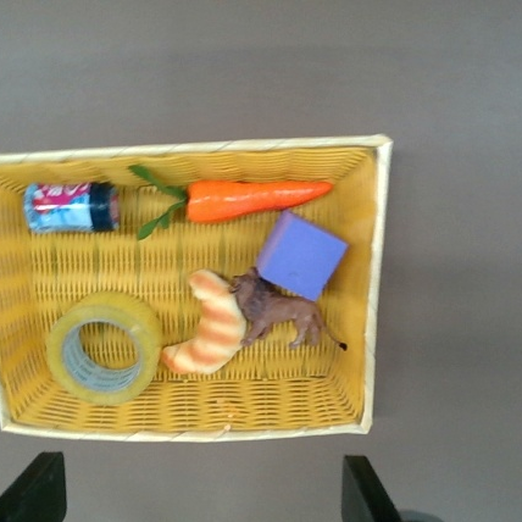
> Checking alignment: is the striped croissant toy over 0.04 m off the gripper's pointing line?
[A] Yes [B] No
B
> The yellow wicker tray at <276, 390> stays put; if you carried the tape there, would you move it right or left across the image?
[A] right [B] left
A
